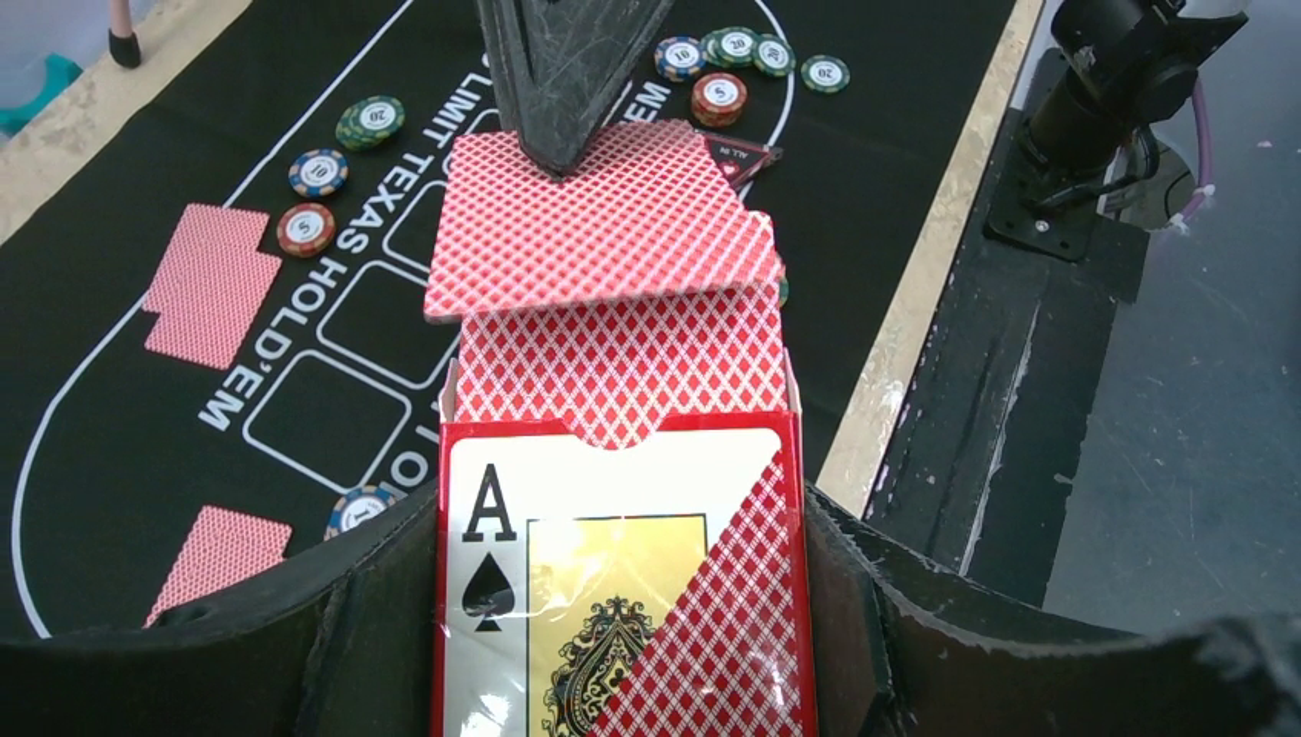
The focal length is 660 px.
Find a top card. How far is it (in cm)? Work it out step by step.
Position in the image: (599, 231)
Endpoints: (438, 231), (738, 197)
Size in pixels = √((738 - 438)² + (231 - 197)²) = 302 px
Physical size ≈ 6.2 cm
Depth = focal length · physical size / size in pixels = 660 · 6.2 / 302 = 13.5 cm
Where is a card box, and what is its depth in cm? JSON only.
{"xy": [614, 616], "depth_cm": 10.8}
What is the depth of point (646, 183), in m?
0.14
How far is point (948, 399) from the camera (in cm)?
43.4
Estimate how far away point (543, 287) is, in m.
0.12
